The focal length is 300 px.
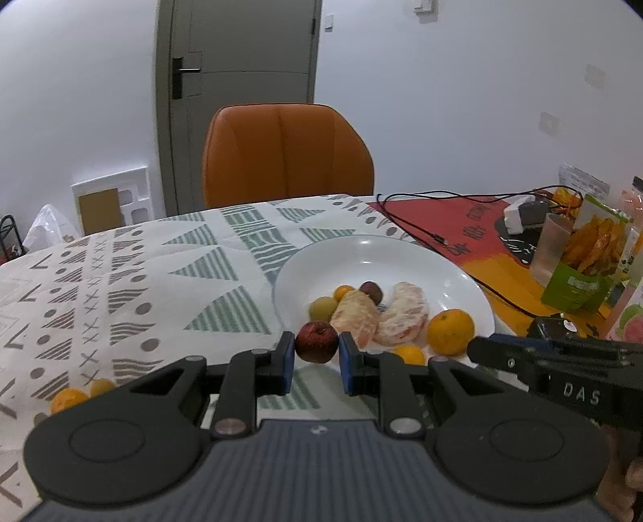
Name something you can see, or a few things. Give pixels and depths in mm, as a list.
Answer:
- white plate [362, 249]: 336 mm
- tabletop [133, 273]: 300 mm
- small dark red fruit [318, 341]: 134 mm

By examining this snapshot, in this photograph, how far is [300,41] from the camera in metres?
1.330

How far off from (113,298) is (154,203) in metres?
1.442

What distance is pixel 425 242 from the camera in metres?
0.436

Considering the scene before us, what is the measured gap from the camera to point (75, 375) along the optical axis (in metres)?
0.180

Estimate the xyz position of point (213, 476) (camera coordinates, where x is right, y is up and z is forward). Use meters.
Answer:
(-0.019, -0.038, 0.043)

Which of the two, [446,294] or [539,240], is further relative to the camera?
[539,240]

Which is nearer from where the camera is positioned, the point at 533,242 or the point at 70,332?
the point at 70,332

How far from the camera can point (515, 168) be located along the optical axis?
0.675 metres

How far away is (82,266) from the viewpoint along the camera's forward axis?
313 millimetres

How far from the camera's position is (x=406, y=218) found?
1.689 feet

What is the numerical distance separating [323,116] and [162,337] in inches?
28.77

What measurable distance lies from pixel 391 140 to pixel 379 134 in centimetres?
8.1

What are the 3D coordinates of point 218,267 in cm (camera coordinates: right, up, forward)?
(-11.4, 0.1, 33.0)

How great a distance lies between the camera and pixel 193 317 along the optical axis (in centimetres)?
26.2

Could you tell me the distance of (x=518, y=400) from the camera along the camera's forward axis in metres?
0.060

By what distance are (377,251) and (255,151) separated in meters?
0.492

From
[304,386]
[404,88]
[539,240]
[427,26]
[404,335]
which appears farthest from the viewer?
[404,88]
